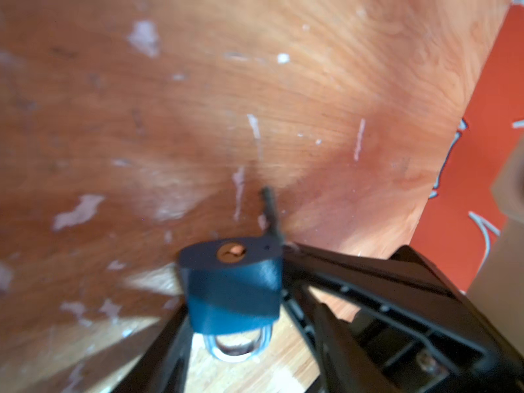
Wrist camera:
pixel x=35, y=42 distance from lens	41mm
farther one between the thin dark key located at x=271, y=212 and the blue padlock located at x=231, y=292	the thin dark key
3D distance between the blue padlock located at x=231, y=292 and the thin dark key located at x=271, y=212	44mm
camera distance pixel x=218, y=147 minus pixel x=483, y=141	-362mm
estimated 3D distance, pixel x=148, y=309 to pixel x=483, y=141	605mm
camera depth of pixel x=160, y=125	62mm
